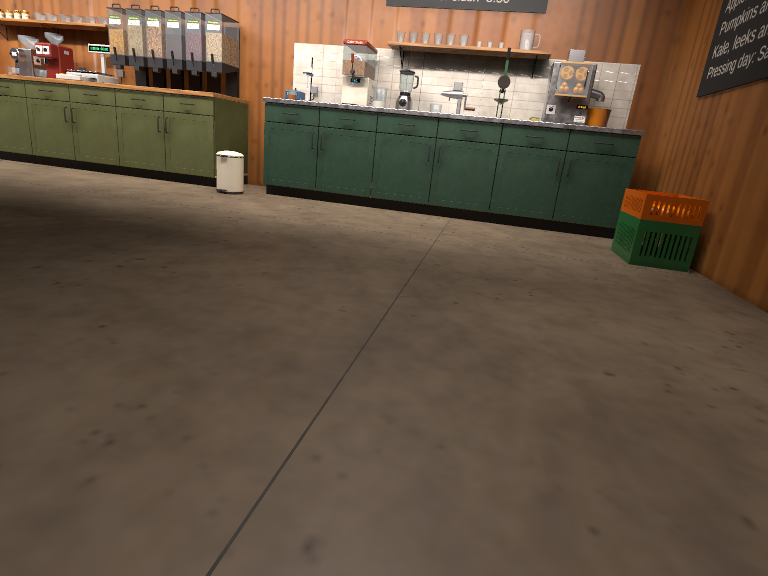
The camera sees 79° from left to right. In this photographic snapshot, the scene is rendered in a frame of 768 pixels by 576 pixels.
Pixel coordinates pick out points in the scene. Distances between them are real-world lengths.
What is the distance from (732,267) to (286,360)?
2.619 metres

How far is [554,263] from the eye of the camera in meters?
2.847

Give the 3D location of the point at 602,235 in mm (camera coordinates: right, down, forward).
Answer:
(1918, -461, 4062)

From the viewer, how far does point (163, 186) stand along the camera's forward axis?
444.0cm

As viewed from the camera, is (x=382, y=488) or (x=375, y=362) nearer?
(x=382, y=488)

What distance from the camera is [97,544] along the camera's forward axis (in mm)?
676

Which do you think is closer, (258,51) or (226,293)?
(226,293)

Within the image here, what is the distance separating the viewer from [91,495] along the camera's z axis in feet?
2.500

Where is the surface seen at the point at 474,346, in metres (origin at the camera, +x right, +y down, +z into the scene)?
(0.294, 0.190, 1.504)

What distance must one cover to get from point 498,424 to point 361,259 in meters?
1.510

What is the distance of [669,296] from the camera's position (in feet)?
7.740

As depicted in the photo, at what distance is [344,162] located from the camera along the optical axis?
14.190 ft

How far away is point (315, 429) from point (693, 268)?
306.1 cm

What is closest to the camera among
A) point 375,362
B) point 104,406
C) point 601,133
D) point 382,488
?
point 382,488

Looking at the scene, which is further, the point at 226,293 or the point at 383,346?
the point at 226,293

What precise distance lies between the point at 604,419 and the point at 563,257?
2076 mm

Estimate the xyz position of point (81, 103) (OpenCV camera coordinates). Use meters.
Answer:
(-3.213, -1.960, 4.914)

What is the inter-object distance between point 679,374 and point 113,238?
2.545 m

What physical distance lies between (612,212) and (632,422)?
3.229 m

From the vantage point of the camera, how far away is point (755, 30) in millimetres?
2741

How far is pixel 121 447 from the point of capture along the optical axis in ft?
2.886

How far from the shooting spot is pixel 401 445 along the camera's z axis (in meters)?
0.970

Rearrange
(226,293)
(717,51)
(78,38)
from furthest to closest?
(78,38), (717,51), (226,293)
